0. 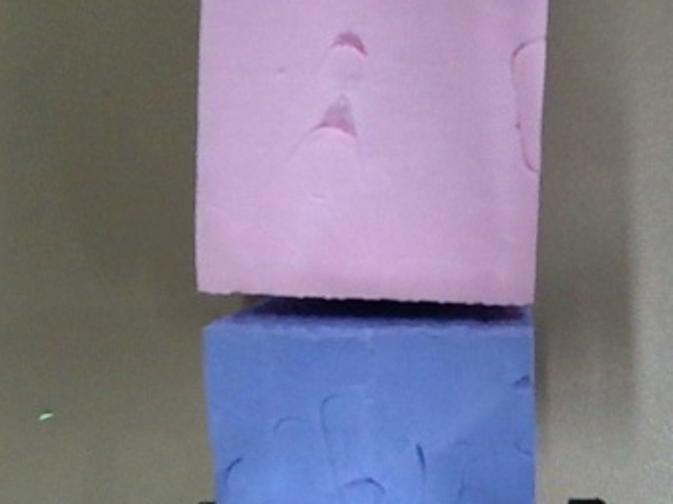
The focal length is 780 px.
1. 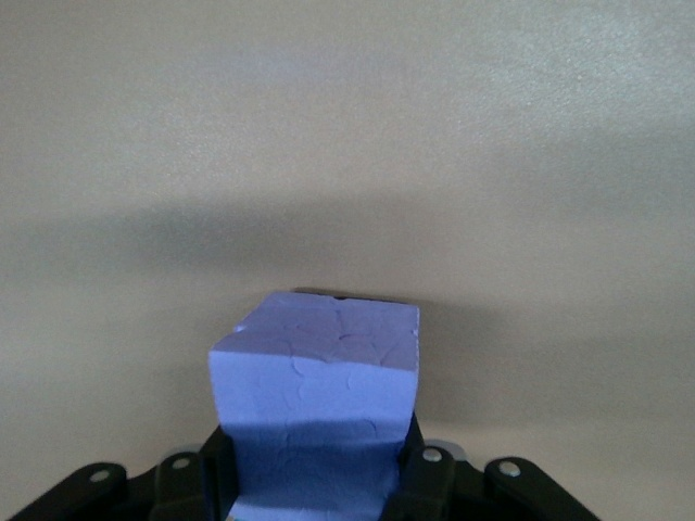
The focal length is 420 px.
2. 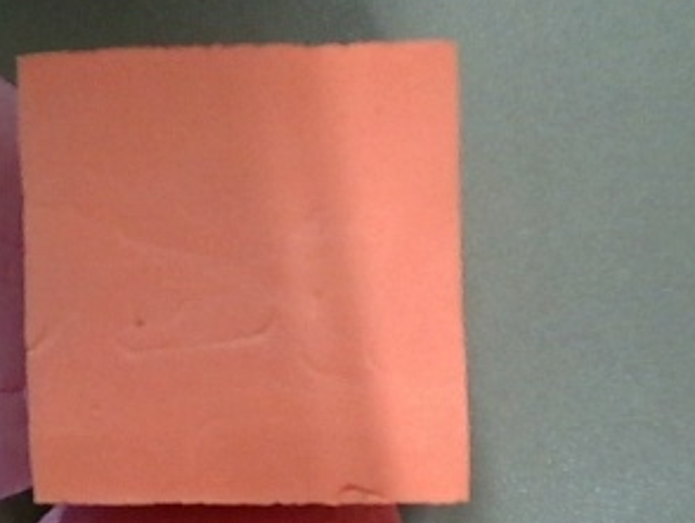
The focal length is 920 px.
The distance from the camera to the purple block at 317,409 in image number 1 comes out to 12.1cm.
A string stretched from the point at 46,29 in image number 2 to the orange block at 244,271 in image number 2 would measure 9.1cm.
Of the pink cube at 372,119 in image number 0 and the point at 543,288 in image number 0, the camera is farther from the point at 543,288 in image number 0.
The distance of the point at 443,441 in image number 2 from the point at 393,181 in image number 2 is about 3.4cm.
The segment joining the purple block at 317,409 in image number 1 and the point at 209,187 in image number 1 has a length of 10.2cm.
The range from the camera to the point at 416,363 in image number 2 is 11.9cm.
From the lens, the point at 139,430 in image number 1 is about 21.1cm away.
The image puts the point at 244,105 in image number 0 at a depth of 13.9cm.
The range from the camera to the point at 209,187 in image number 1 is 17.4cm.
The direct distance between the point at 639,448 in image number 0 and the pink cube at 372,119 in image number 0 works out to 10.8cm.
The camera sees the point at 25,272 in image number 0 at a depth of 22.5cm.
